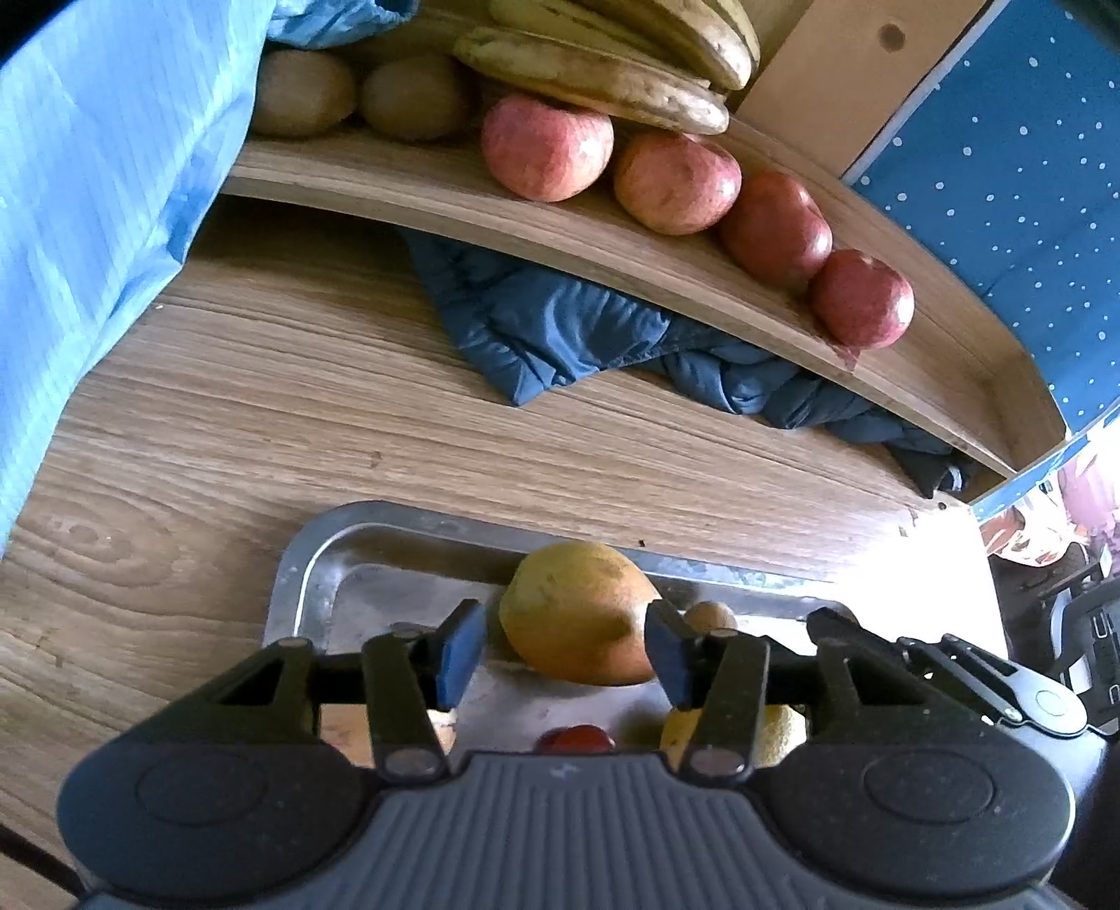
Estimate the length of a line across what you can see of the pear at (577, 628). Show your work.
True size ≈ 5.0 cm
Edges: (574, 683), (583, 541)
Size in pixels = √((583 - 574)² + (683 - 541)²) = 142 px
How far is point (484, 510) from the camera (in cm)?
21.8
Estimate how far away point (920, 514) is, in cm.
35.0
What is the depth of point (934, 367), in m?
0.339
